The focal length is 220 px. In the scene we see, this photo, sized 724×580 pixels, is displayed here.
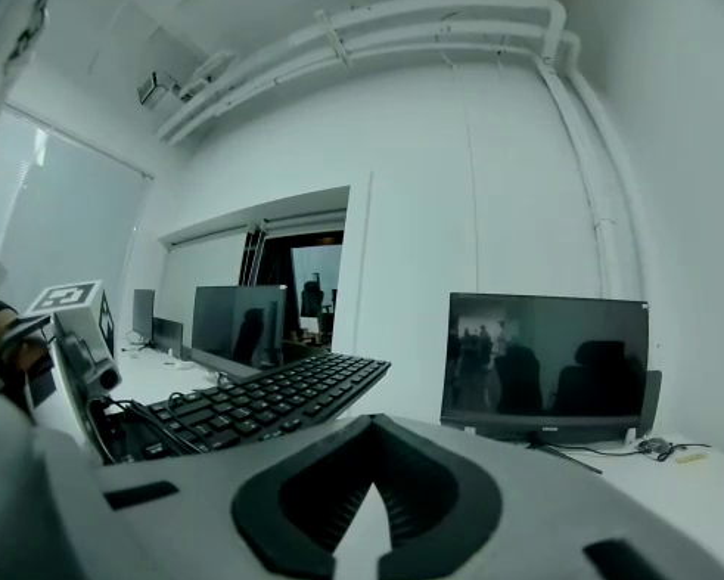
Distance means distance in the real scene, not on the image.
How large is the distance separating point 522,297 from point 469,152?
2.585 feet

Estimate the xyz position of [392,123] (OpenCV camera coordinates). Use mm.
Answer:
(165, -953, 1104)

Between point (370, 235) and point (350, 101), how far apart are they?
3.631 ft

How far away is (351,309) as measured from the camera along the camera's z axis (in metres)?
0.930

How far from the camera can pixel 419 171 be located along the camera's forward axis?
973 millimetres

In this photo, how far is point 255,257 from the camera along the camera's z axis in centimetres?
148.1

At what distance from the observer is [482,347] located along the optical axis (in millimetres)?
538

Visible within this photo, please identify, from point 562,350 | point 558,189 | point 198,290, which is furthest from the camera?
point 198,290

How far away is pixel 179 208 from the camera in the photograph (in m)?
1.879

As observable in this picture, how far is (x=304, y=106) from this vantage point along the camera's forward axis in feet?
4.795

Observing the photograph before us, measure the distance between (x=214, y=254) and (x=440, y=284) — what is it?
176.2 cm

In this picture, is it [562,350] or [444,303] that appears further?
[444,303]

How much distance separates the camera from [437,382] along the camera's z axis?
0.761 metres

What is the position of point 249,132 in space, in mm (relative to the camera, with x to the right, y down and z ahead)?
(-1010, -1425, 1673)

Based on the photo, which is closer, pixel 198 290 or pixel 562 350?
pixel 562 350

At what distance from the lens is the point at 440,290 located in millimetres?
833

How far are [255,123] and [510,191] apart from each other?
6.984 feet

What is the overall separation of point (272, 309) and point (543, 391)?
871 millimetres

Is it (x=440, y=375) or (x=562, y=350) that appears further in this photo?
(x=440, y=375)

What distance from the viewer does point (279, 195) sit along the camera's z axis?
1272mm

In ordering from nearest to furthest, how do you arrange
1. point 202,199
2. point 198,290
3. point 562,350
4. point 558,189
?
point 562,350
point 558,189
point 198,290
point 202,199

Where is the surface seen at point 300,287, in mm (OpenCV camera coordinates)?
(-362, -20, 1277)

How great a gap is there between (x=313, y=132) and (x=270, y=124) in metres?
0.589
